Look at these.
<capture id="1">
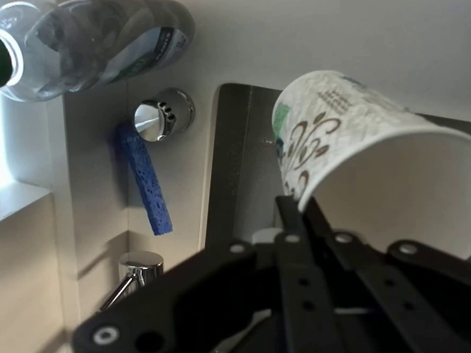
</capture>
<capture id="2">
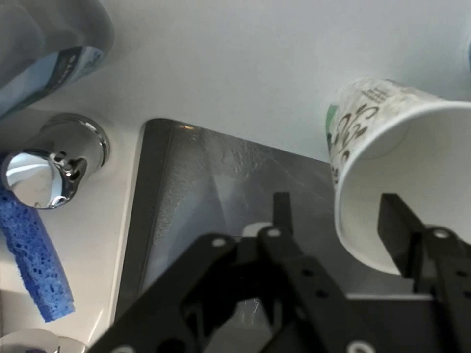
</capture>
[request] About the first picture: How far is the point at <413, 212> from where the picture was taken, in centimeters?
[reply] Approx. 19.6 centimeters
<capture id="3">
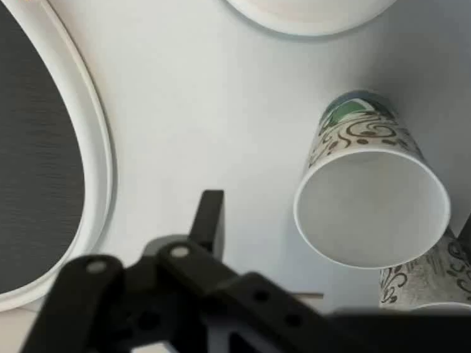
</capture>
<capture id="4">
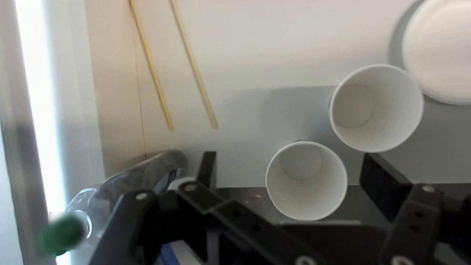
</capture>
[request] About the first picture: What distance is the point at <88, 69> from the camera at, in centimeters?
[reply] Approx. 25.2 centimeters
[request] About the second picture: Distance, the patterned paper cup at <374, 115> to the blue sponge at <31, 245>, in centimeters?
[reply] Approx. 23.1 centimeters
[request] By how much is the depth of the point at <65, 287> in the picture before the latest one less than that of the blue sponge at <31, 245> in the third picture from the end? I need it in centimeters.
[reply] 15.0 centimeters
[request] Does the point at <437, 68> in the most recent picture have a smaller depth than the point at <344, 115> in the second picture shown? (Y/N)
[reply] N
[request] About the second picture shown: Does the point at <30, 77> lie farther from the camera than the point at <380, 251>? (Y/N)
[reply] N
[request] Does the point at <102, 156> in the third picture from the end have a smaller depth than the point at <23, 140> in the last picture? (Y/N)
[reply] Y
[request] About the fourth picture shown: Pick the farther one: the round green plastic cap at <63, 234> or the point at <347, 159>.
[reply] The point at <347, 159>
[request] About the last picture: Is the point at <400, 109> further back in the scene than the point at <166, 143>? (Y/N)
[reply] N
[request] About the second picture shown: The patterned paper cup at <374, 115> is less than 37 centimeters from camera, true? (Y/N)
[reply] Y
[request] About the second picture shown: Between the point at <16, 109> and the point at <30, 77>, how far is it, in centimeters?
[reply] Approx. 2.2 centimeters
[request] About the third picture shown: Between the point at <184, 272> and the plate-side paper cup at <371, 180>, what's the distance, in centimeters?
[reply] Approx. 25.7 centimeters
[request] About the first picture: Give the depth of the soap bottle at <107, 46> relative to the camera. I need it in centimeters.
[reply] Approx. 25.6 centimeters
